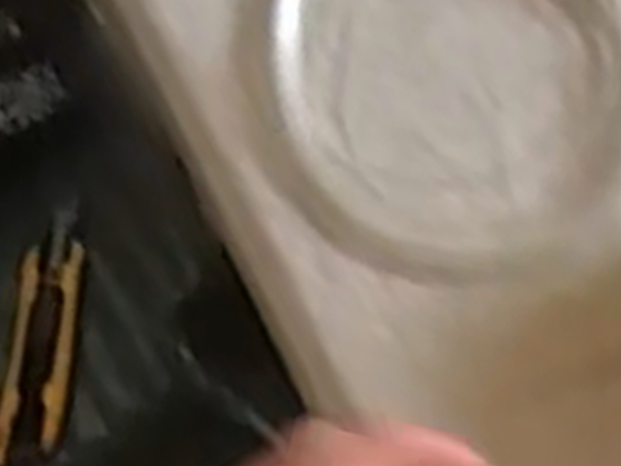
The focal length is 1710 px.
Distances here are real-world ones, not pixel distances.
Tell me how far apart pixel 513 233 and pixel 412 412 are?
0.073 m

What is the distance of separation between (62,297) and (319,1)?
387 mm

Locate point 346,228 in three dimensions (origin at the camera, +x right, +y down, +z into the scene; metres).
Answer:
(0.012, -0.002, 0.588)

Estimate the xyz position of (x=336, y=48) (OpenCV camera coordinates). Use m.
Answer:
(0.009, -0.066, 0.613)

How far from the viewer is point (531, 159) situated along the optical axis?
59.1 centimetres

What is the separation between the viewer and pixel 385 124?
60.0 cm

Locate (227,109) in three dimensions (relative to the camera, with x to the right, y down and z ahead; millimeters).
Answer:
(-29, -44, 608)

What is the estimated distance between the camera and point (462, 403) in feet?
1.831

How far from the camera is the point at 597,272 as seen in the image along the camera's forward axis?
22.59 inches

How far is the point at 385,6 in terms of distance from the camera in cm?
61.8

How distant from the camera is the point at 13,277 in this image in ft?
3.217

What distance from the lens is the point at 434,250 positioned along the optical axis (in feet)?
1.907

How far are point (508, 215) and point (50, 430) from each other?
426 mm

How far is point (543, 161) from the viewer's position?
59.0 centimetres

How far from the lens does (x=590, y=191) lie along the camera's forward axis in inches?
23.00
